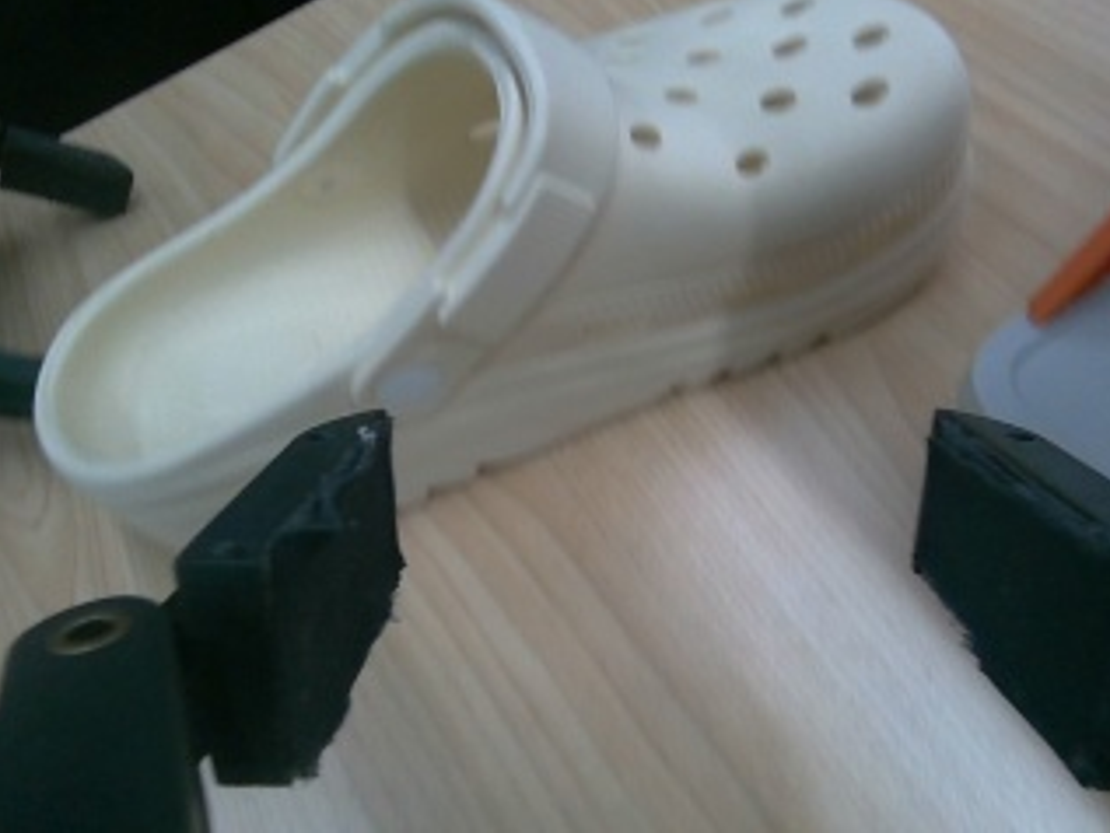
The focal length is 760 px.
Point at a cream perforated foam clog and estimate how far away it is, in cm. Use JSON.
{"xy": [558, 222], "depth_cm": 14.9}
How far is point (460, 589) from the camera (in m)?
0.205
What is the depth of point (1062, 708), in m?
0.074
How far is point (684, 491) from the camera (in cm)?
20.8
